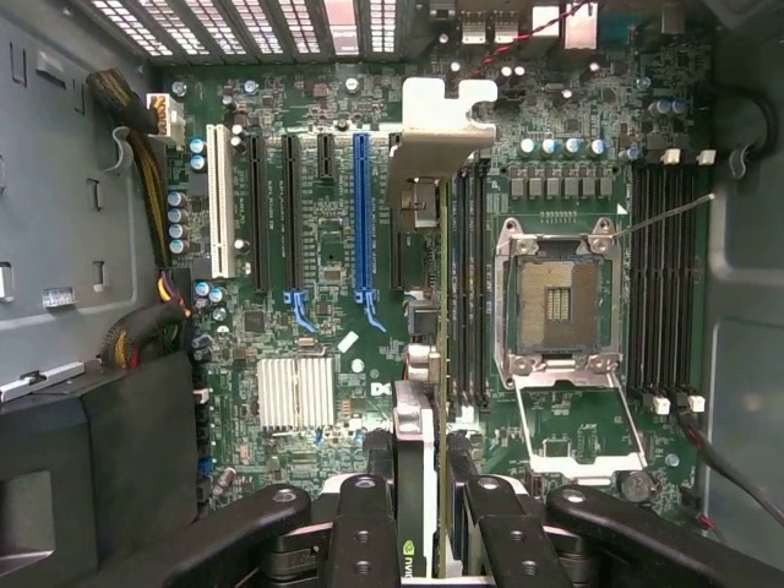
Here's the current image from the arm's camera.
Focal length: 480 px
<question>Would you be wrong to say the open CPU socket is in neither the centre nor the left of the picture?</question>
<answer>no</answer>
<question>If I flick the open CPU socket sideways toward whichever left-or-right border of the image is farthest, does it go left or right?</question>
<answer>left</answer>
